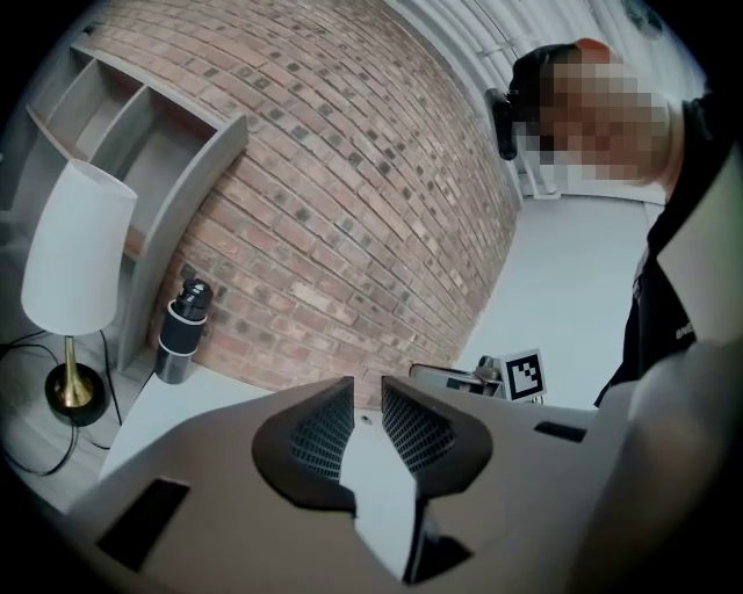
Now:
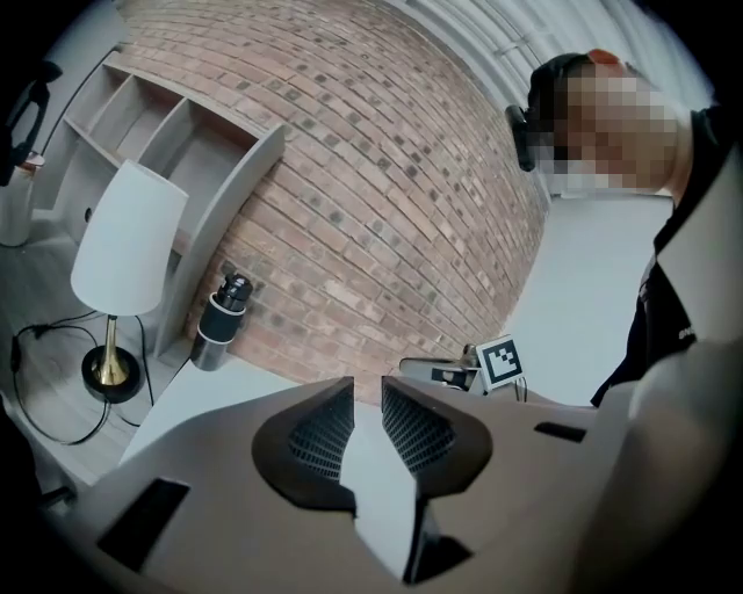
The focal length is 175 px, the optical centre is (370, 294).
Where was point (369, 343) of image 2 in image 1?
[342, 347]
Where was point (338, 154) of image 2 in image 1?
[306, 148]
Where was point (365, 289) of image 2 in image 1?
[335, 291]
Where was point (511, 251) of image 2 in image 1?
[483, 250]
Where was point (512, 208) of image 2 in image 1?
[485, 207]
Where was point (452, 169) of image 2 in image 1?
[426, 167]
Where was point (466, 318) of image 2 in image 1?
[439, 316]
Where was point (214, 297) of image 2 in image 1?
[172, 305]
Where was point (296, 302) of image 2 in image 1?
[262, 306]
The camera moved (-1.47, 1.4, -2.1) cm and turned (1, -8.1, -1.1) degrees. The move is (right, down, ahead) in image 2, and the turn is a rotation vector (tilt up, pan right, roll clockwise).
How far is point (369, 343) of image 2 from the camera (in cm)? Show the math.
Same point in image 1: (342, 347)
Lens distortion: small
Without the rotation = (342, 347) rotated by (-1, 8.1, 1.1) degrees = (366, 349)
Parallax in y = 349 - 343 = 6 px, too small to triangulate
Depth ≈ 61.7 cm
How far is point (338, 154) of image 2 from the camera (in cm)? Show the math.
Same point in image 1: (306, 148)
Lens distortion: too large to triangulate
Depth ≈ 42.9 cm
